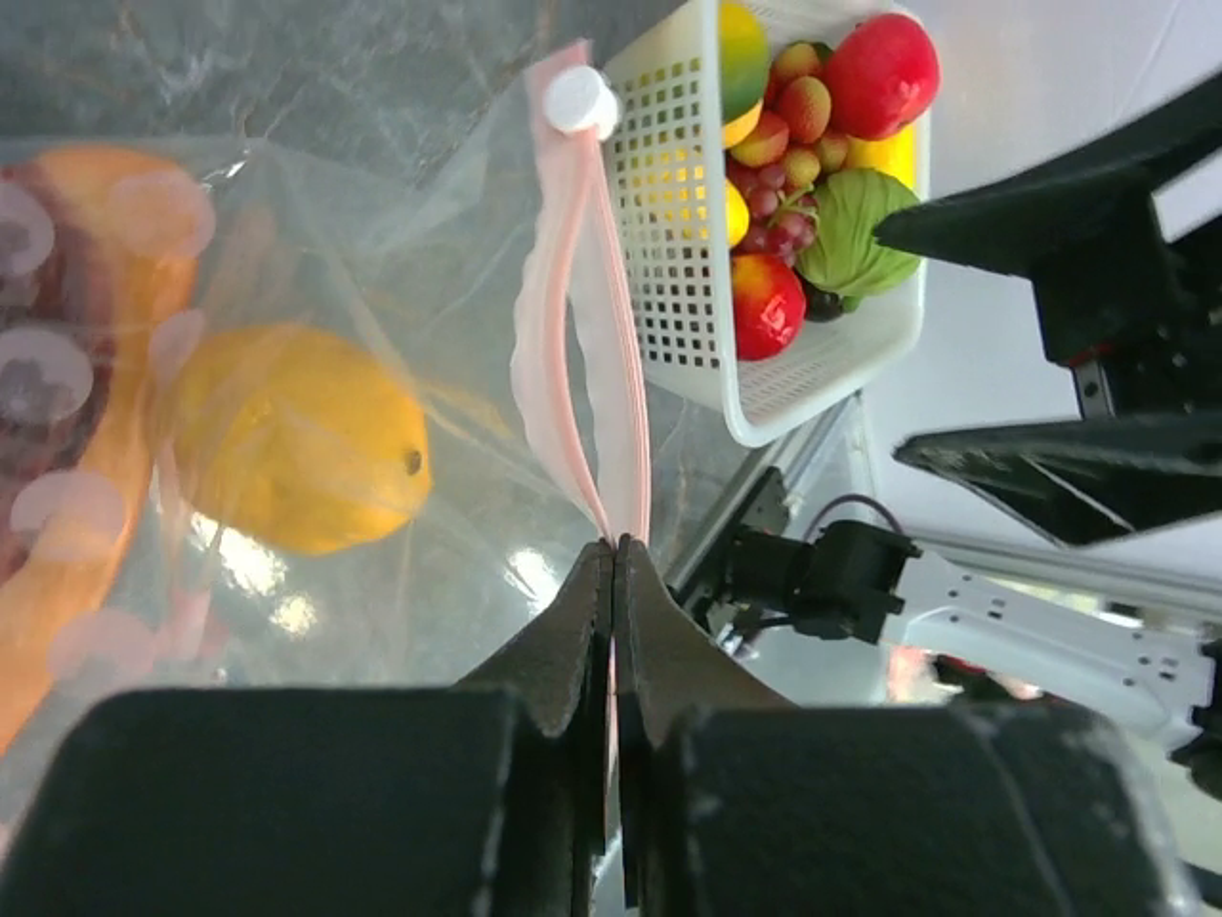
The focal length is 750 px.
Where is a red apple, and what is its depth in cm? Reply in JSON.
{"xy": [881, 75], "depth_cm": 50.3}
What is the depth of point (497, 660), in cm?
8.9
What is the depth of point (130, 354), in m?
0.25
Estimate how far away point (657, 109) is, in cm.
40.5
